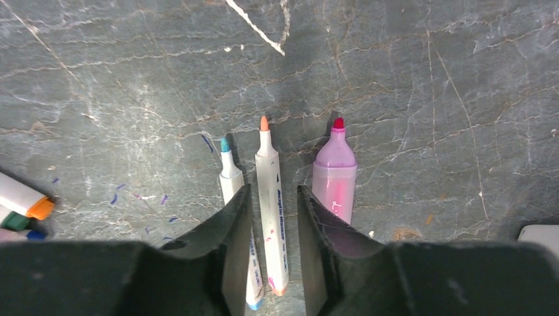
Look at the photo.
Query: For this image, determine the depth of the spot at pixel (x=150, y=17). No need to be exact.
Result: About 13 centimeters.
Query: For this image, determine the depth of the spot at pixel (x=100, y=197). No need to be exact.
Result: About 16 centimeters.
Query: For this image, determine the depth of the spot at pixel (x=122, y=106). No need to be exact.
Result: About 14 centimeters.
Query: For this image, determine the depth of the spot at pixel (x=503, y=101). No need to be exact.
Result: About 16 centimeters.
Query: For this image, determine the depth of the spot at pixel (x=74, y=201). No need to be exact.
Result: About 16 centimeters.
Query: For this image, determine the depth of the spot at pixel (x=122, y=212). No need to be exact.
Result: About 16 centimeters.
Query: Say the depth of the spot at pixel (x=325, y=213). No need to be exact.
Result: About 10 centimeters.
